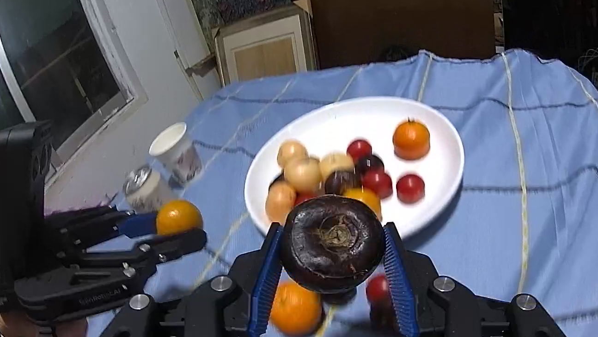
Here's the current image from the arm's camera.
(1) 1 centimetre wide hole, the red tomato at (410, 186) pass or not
[1] No
[2] Yes
Solution: 1
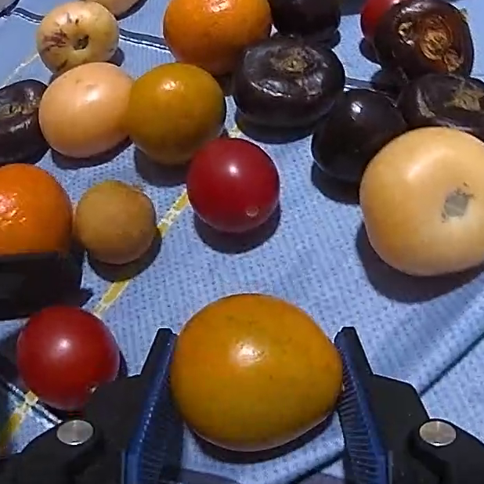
(2) 7 centimetres wide hole, the red cherry tomato at (231, 179) pass or not
[1] No
[2] Yes
Solution: 2
